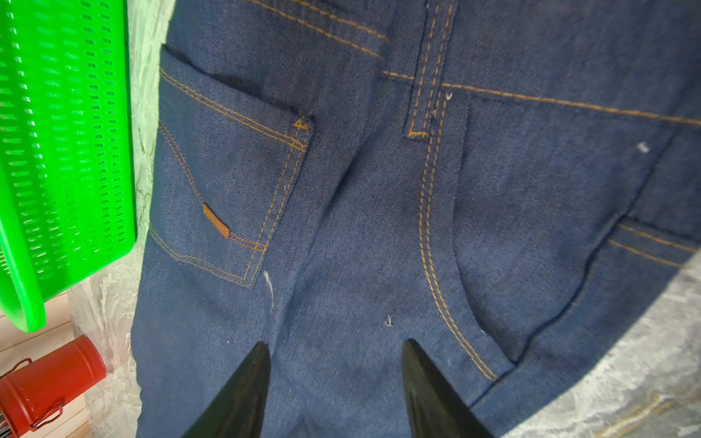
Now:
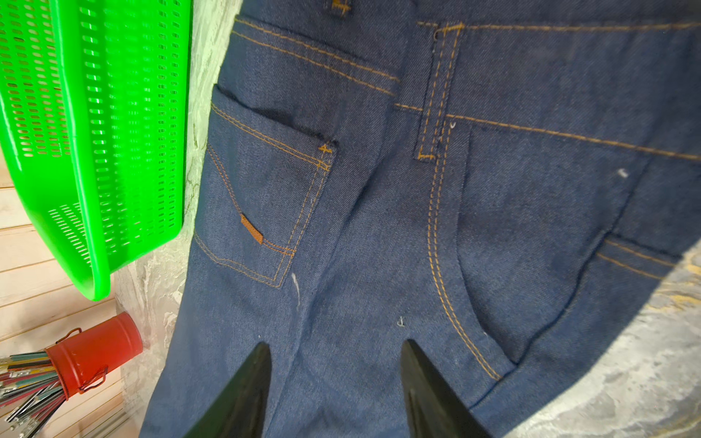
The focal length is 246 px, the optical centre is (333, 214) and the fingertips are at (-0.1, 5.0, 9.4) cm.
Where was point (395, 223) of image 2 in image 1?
[382, 211]
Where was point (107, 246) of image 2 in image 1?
[37, 270]
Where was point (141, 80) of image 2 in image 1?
[65, 79]
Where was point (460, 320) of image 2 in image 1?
[454, 318]
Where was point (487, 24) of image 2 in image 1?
out of view
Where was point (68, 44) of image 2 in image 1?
out of view
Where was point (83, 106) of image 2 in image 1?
out of view
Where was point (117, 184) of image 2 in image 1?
[45, 199]
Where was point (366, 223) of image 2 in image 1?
[348, 213]
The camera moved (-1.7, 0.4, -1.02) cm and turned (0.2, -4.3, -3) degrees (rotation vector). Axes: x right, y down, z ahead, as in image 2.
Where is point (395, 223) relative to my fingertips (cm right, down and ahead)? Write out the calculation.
Match in image 1: (382, 211)
Lens distortion: small
Without the rotation = (382, 211) rotated by (-0.2, 4.3, 3) degrees = (402, 215)
Shift in y = 215 - 223 = -8 px, too small to triangulate
Estimated depth ~ 15.1 cm
Right of the camera = (x - centre x) * depth / focal length = (395 - 333) * 15.1 / 246 = 3.8 cm
Down from the camera = (y - centre y) * depth / focal length = (223 - 214) * 15.1 / 246 = 0.6 cm
Offset = (right, down, depth) - fingertips = (3.8, 0.6, 15.1) - (-0.1, 5.0, 9.4) = (3.9, -4.4, 5.7) cm
Between the fingers? no
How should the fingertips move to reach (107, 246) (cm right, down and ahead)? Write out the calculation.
Match in image 1: (37, 270)
Lens distortion: small
Without the rotation = (37, 270) rotated by (-0.2, 4.3, 3) degrees = (76, 252)
Shift in x = 76 - 107 = -31 px
Pixels from centre = 76 - 333 = -257 px
Depth = (focal length * move right - pixels from centre * move ahead) / shift = (246 * (-1.7) - (-257) * (-1.02)) / (-31) = (-418.2 - 262.14) / (-31) = -680.34 / (-31) = 21.9 cm
Right of the camera ~ -20.2 cm
Down from the camera ~ 2.6 cm
Offset = (right, down, depth) - fingertips = (-20.2, 2.6, 21.9) - (-0.1, 5.0, 9.4) = (-20.1, -2.4, 12.5) cm
Between the fingers? no
